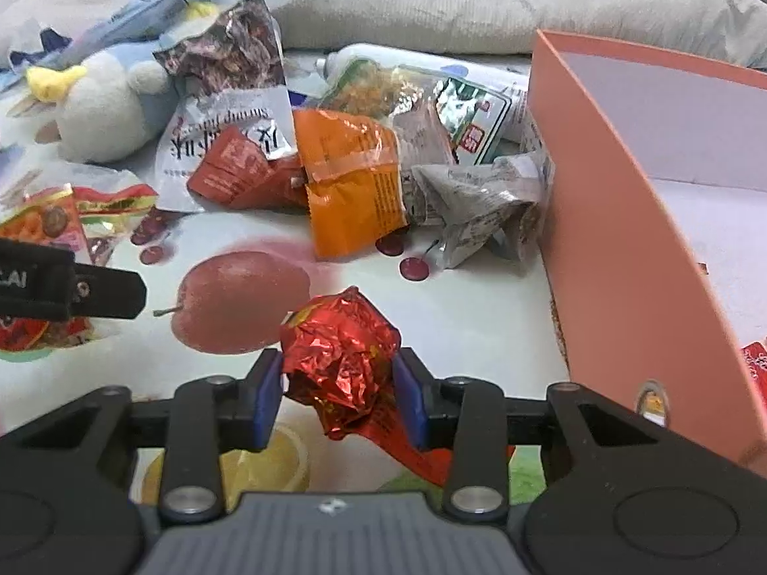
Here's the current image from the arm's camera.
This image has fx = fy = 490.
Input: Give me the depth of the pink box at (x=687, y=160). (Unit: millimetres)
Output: 329 millimetres
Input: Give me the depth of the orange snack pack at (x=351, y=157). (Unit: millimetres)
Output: 299 millimetres
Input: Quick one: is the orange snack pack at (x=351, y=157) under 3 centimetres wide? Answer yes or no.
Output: no
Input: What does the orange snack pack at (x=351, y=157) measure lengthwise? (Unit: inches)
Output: 3.5 inches
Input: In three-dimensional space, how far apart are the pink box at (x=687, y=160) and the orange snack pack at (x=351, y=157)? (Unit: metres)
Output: 0.288 metres
